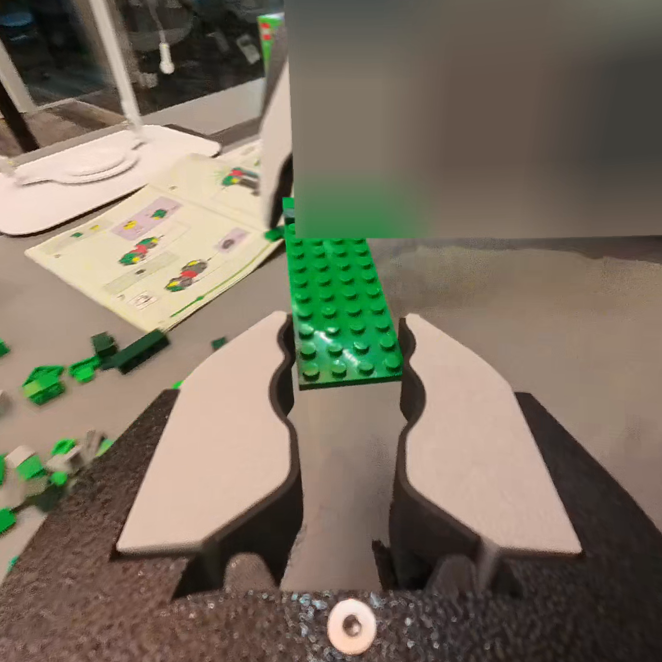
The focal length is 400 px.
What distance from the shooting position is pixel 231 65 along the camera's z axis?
3.266m

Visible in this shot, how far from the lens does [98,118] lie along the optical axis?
2885mm

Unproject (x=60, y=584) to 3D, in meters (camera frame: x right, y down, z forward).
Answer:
(-0.038, 0.036, 0.057)

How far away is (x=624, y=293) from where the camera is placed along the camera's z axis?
245 mm

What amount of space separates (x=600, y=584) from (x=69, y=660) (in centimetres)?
7.1

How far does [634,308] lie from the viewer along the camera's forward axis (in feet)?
0.770

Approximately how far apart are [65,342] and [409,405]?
0.236 meters

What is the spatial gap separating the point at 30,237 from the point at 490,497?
0.415 metres

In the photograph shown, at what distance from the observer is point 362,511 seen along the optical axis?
16.4cm

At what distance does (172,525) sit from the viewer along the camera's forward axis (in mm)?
65

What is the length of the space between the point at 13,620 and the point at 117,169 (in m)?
0.455

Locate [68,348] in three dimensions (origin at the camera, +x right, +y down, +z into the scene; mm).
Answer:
(-158, 11, 251)

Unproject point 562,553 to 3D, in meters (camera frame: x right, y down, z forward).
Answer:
(0.036, 0.034, 0.059)

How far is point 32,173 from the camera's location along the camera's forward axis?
0.436 meters

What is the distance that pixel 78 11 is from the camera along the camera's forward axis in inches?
121.61

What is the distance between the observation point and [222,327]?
25.3 centimetres

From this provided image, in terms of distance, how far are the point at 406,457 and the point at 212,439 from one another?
38 millimetres
